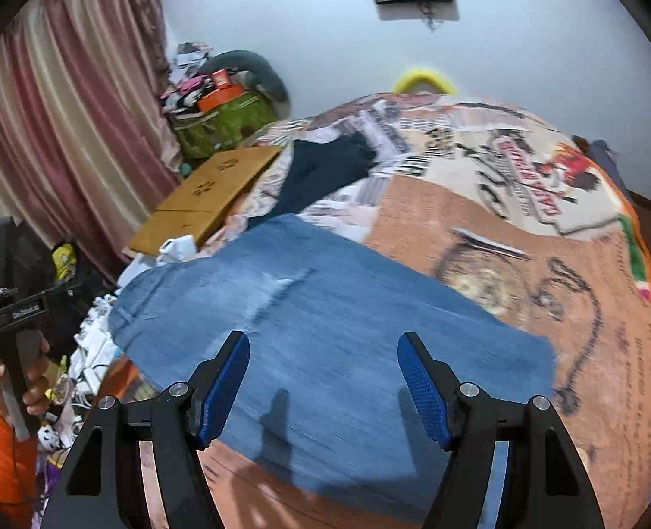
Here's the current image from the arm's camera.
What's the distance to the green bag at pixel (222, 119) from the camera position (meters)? roughly 1.312 meters
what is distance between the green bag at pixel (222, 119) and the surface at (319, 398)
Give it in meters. roughly 1.602 meters
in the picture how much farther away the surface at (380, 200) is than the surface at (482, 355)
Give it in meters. roughly 0.164 meters
